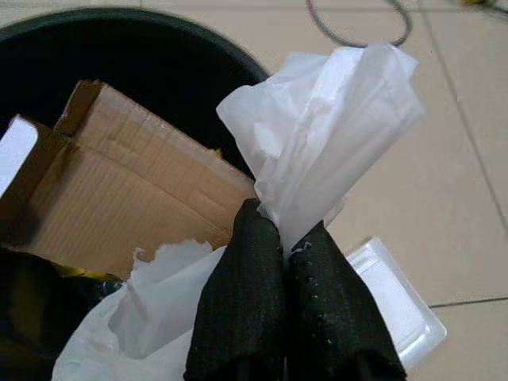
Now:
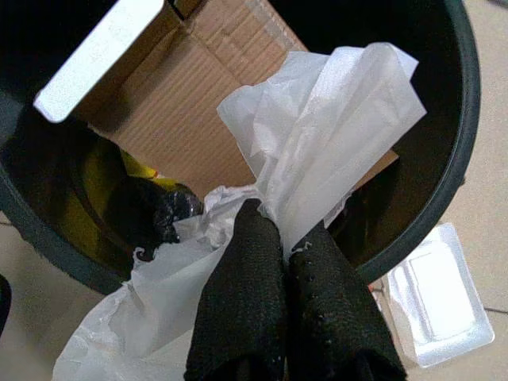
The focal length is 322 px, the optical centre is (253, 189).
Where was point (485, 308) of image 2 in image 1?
[430, 306]
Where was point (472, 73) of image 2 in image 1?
hidden
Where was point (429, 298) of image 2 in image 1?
hidden
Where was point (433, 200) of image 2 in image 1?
hidden
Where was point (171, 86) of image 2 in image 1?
[74, 191]
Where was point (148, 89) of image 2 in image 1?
[54, 199]
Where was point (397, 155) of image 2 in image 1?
hidden
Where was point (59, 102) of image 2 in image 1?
out of view
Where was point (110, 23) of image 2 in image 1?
out of view
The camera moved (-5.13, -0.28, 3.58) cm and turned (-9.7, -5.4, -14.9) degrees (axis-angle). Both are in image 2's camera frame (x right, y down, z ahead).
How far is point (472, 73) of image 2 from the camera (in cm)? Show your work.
In image 1: hidden, so can't triangulate
Depth ≈ 16.8 cm
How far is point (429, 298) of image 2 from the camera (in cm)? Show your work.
In image 1: hidden, so can't triangulate
Depth ≈ 39.6 cm
